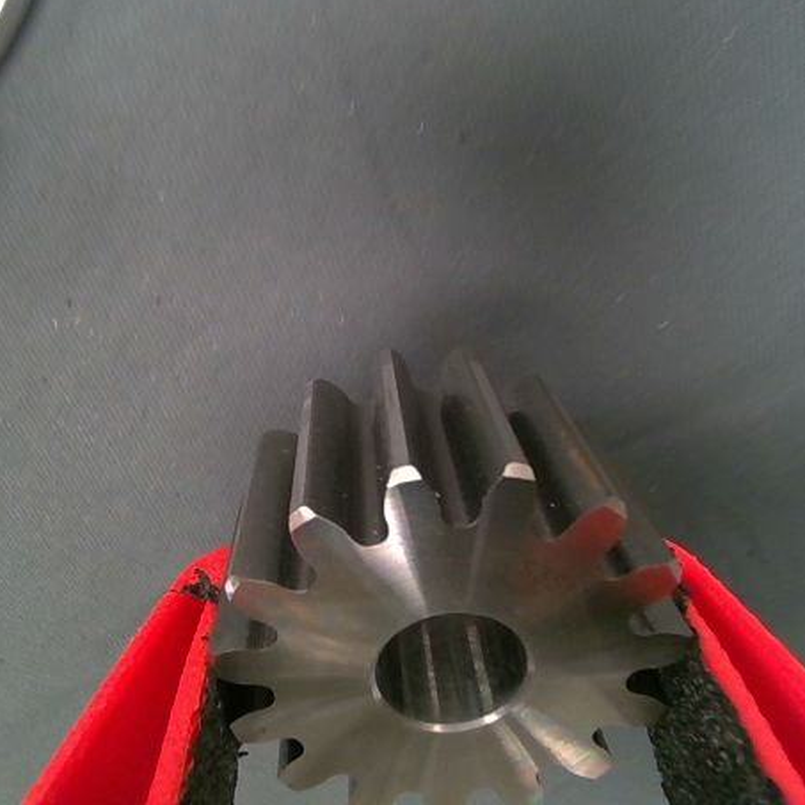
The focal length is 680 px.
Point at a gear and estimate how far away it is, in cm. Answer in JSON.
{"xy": [446, 631], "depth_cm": 7.9}
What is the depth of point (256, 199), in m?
0.118
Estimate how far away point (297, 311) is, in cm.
12.8
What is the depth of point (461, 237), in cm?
12.1
